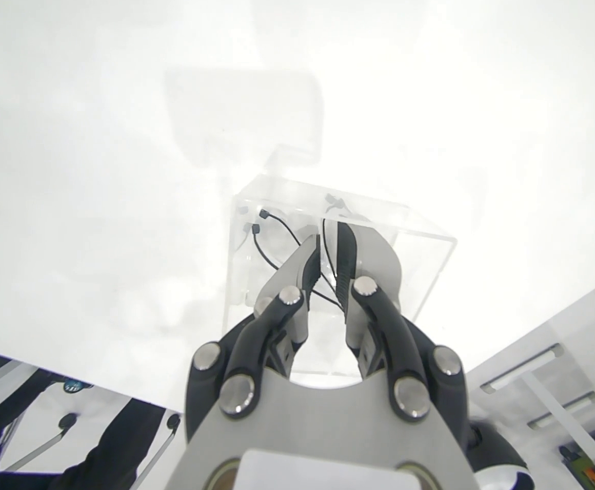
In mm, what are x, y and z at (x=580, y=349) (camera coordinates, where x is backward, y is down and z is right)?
(-1127, 595, 1607)

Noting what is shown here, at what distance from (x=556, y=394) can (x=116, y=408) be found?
2595 mm

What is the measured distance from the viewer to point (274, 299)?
0.088 meters

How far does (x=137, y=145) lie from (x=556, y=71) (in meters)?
0.210

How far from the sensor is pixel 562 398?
52.71 inches

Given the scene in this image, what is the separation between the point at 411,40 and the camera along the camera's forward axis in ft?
0.303

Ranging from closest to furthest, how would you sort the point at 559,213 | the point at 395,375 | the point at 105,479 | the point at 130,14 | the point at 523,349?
1. the point at 395,375
2. the point at 130,14
3. the point at 559,213
4. the point at 105,479
5. the point at 523,349

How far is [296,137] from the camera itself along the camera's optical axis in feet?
0.375

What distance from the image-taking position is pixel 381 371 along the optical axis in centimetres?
6.3

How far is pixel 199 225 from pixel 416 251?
0.136 metres

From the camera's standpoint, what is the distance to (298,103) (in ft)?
0.350

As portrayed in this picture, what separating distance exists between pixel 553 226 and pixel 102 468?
1.060 metres

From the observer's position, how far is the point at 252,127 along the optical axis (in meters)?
0.113

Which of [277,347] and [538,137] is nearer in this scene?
[277,347]

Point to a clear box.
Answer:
(413, 246)

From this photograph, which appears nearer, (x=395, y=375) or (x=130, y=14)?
(x=395, y=375)

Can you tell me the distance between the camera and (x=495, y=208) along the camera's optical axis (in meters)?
0.128

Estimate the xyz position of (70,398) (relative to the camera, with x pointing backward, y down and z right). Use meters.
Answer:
(-1.330, 0.755, -1.108)
